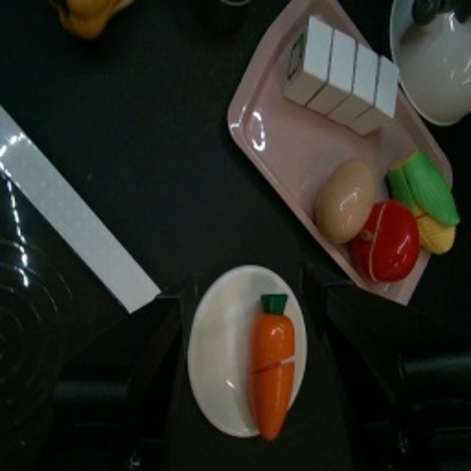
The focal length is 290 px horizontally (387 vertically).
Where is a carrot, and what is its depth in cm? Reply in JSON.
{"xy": [271, 370], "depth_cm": 19.6}
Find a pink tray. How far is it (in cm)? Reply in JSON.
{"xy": [262, 116], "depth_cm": 24.9}
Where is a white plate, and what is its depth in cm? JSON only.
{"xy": [219, 396], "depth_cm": 21.1}
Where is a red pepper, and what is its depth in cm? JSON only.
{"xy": [383, 241], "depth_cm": 23.2}
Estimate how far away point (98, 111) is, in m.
0.21
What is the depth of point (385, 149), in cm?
28.6
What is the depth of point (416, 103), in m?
0.28
